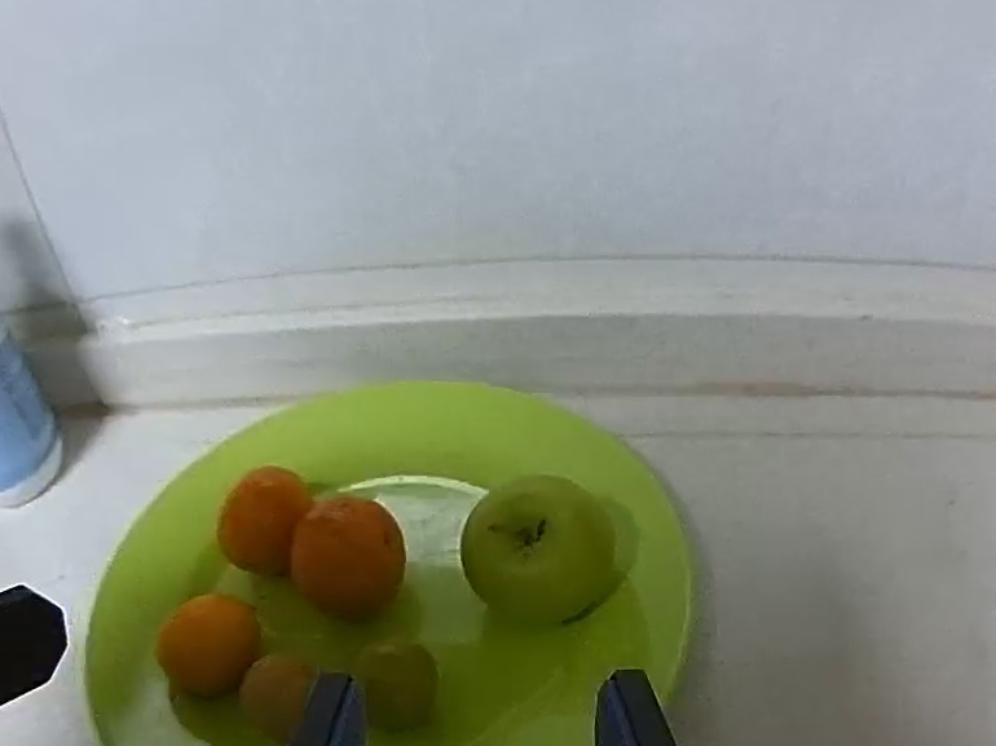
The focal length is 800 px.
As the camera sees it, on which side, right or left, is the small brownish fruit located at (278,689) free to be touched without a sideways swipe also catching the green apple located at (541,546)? left
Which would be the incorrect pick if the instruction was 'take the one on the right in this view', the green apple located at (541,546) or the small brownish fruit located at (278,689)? the small brownish fruit
